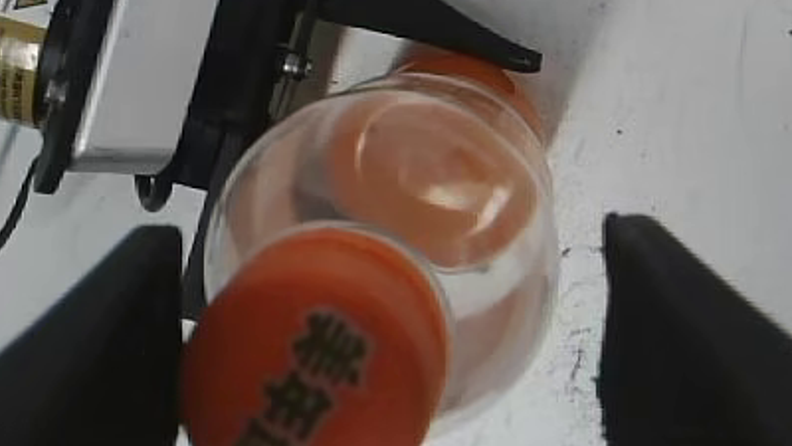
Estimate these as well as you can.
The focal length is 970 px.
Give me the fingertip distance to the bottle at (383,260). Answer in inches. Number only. 0.4
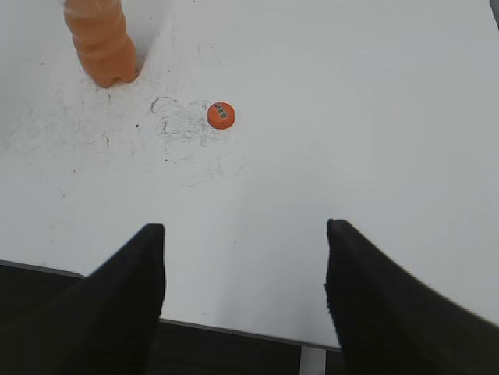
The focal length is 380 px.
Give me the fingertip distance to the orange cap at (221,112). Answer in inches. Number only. 11.7
